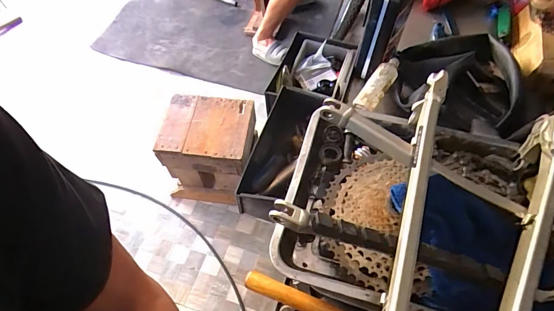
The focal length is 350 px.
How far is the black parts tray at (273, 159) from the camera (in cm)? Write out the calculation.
Endpoints: (302, 89), (250, 215)
True size ≈ 32.6 cm
Size in pixels = sqrt((302 - 250)^2 + (215 - 89)^2) = 136 px
Depth = focal length * true size / size in pixels = 350 * 32.6 / 136 = 83.9 cm
